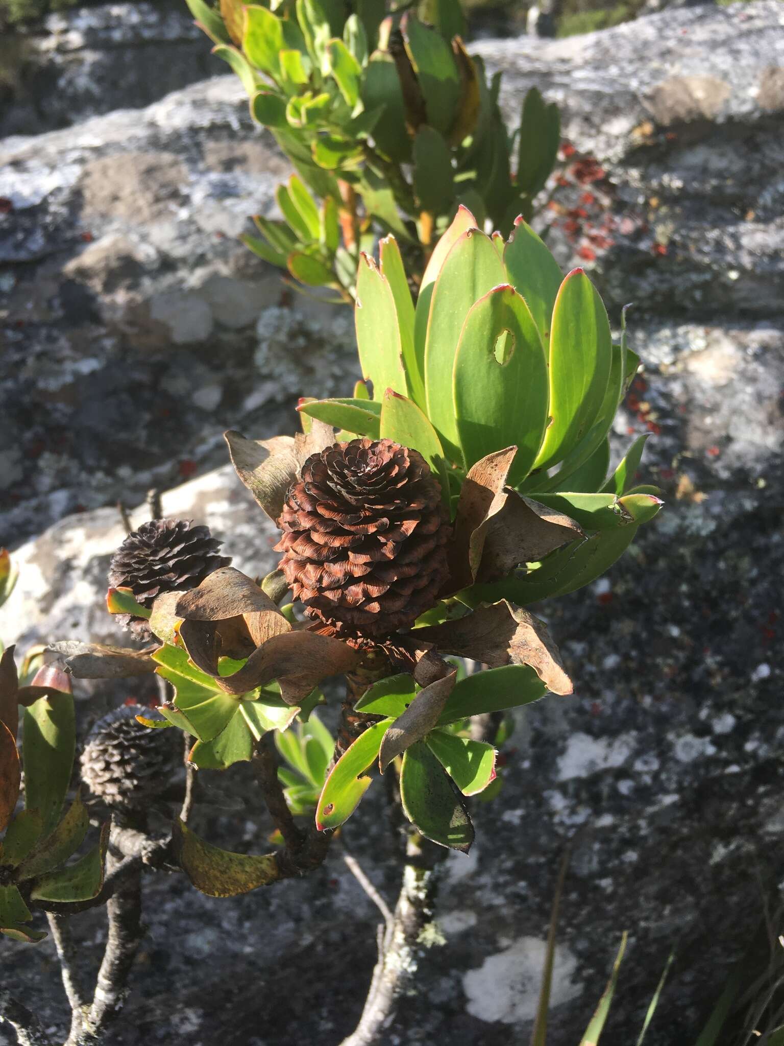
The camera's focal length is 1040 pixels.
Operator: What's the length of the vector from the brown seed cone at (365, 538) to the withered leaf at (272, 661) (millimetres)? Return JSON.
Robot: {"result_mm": 34}
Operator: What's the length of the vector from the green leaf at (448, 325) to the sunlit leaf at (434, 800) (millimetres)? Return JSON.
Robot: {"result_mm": 112}
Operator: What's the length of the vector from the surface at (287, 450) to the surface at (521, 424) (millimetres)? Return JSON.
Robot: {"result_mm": 67}
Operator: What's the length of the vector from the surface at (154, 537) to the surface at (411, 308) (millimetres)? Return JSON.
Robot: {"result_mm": 91}
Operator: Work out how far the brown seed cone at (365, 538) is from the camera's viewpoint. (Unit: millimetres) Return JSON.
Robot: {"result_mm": 229}
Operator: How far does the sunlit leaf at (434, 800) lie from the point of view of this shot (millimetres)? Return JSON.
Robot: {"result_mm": 246}
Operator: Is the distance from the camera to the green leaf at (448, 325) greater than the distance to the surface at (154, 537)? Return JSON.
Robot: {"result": false}
